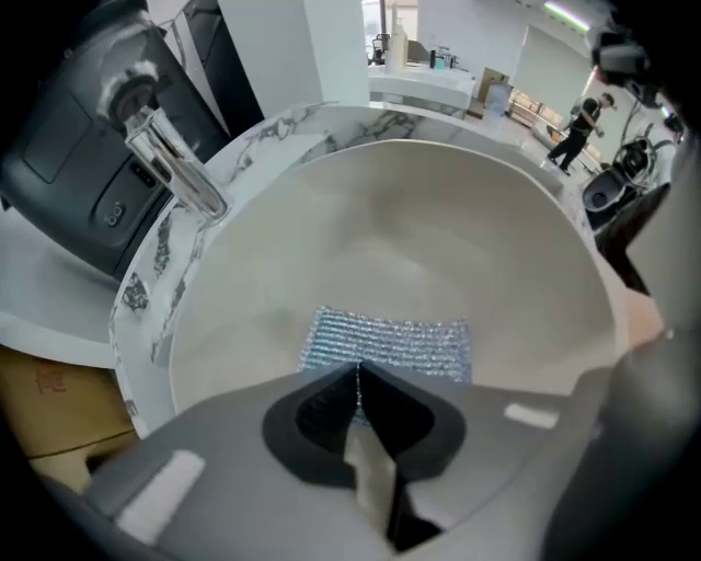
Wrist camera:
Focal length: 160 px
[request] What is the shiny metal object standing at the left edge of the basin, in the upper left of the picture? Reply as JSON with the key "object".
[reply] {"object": "faucet"}
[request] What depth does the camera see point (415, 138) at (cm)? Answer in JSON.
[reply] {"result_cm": 16.3}
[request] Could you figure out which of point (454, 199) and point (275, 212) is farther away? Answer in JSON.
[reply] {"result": "point (275, 212)"}
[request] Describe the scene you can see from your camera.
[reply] Your gripper is reaching over a large off-white basin set in a white counter with grey marble veining, and a sparkly bluish-silver scrubbing pad lies inside it. A chrome faucet and a dark grey case or appliance are on the left, with a cardboard box below. In the background is a bright room with a counter holding bottles, a person in dark clothes, and some equipment on the right.
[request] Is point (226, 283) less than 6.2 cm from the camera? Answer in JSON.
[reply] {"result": false}
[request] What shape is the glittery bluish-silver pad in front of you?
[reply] Roughly rectangular
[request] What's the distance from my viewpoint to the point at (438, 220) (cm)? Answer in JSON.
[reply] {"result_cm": 15.0}
